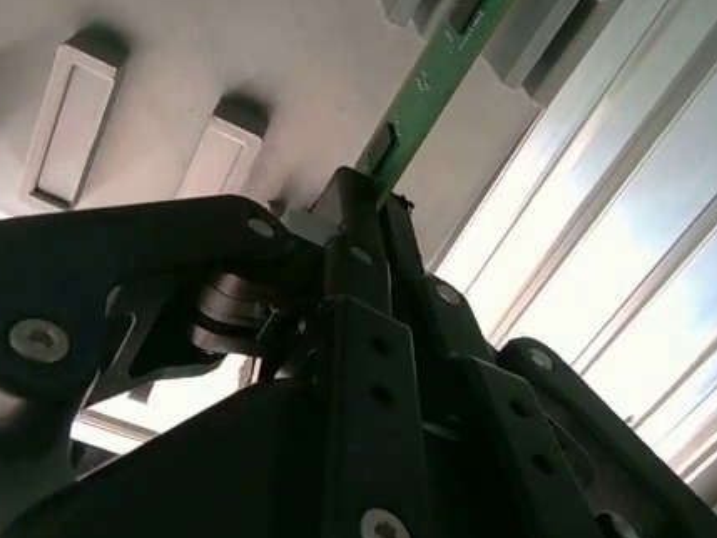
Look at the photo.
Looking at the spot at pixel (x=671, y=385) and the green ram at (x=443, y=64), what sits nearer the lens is the green ram at (x=443, y=64).
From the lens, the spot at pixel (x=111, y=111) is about 20.3 cm away.
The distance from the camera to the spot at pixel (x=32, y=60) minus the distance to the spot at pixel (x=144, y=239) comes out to 10.0 cm.
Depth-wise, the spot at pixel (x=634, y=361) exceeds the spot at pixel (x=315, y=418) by 19.5 cm.
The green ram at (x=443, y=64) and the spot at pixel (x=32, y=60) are 12.9 cm apart.
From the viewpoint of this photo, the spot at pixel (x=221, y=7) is 18.9 cm away.
